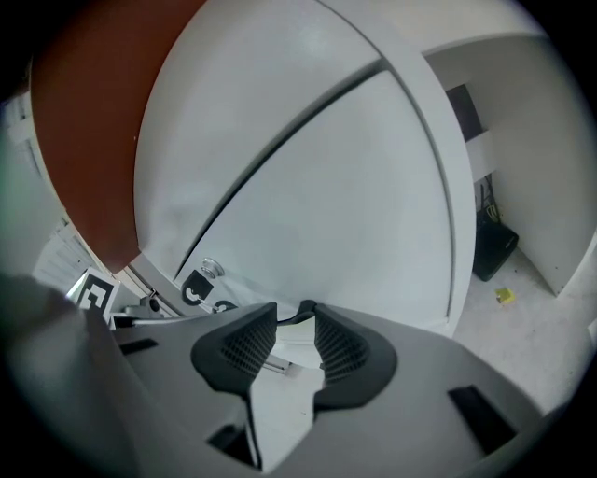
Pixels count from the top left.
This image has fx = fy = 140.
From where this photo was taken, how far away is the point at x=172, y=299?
33.7 cm.
